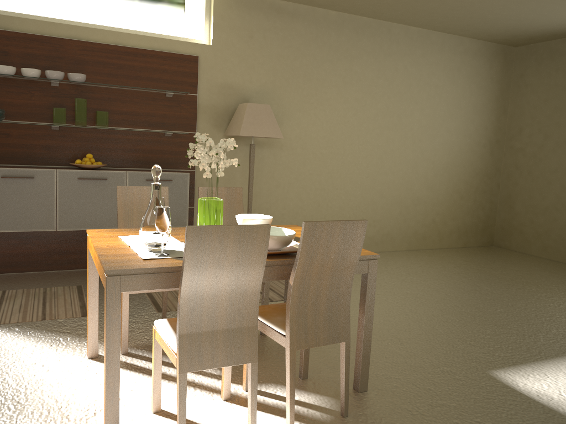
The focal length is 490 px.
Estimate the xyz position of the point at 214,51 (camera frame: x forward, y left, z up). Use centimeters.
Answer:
(530, 74, 174)

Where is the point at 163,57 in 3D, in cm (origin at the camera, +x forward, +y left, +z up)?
(505, 123, 159)

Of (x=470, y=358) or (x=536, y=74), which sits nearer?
(x=470, y=358)

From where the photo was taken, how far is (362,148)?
631 cm

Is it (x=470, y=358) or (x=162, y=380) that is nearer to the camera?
(x=162, y=380)

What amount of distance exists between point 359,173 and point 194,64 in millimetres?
2484

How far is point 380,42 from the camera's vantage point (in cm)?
620

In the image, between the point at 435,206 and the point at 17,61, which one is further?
the point at 435,206

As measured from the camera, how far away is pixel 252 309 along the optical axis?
2.15 m

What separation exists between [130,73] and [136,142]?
688 millimetres

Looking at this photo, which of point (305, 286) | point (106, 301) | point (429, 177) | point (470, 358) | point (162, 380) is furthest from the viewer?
point (429, 177)

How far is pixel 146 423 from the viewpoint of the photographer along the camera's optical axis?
7.66 ft

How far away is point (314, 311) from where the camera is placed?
7.77ft

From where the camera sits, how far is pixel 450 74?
6.77 m

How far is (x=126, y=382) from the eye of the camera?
2.72m

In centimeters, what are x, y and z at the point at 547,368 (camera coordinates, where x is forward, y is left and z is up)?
(320, -173, -102)

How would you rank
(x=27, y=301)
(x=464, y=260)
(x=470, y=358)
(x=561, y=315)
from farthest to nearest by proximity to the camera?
(x=464, y=260) → (x=561, y=315) → (x=27, y=301) → (x=470, y=358)

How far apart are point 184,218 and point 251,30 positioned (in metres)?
2.23

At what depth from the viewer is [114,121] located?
4923 mm

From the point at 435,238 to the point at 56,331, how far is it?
530 cm

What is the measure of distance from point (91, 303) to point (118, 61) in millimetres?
2849

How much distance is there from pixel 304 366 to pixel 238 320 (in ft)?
2.98

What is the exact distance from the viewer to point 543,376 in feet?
10.1
